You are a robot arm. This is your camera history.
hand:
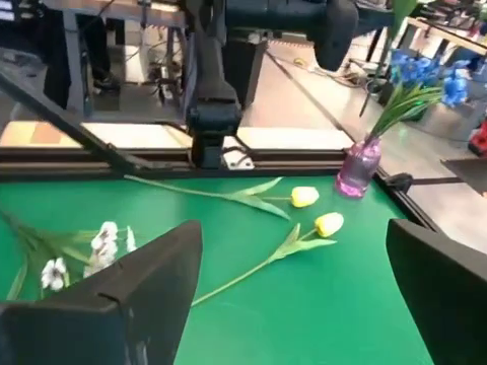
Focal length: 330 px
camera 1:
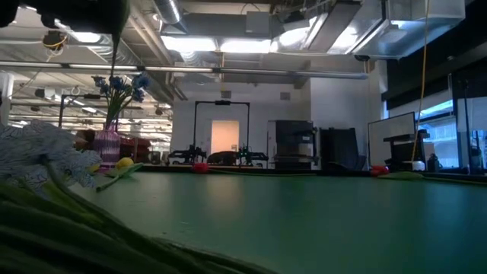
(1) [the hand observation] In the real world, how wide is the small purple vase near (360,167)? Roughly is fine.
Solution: 6 cm.
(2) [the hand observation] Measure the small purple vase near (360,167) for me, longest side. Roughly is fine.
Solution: 12 cm.
